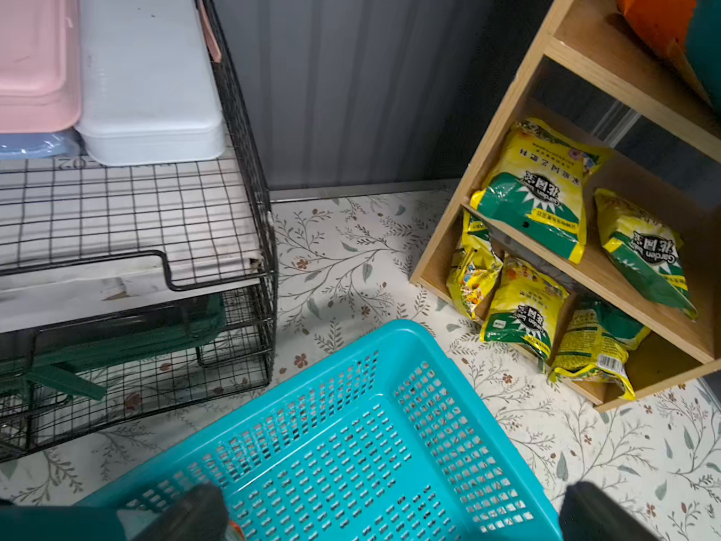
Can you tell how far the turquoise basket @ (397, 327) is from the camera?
It's about 366 millimeters away.
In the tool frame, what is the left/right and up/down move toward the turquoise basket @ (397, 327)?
It's 10 millimeters right and 103 millimeters down.
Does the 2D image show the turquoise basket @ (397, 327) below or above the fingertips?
The turquoise basket @ (397, 327) appears above the fingertips in the 2D image.
